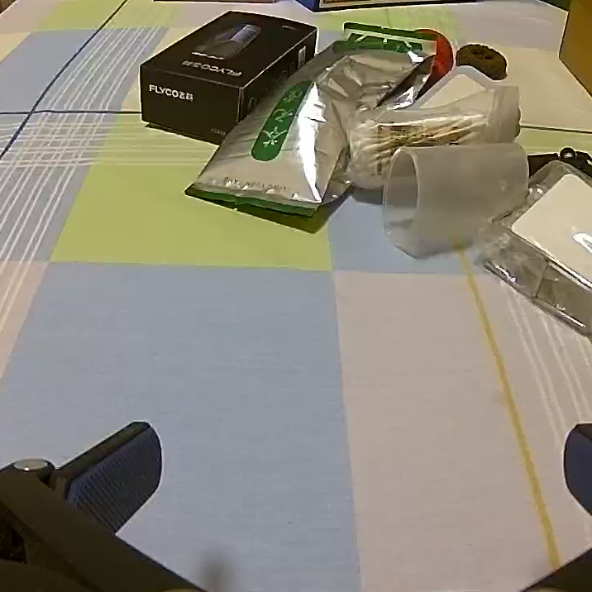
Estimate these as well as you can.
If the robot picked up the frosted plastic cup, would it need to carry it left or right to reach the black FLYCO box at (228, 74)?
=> left
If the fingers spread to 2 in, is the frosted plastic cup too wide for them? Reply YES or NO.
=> YES
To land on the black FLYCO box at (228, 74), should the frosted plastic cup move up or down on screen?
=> up
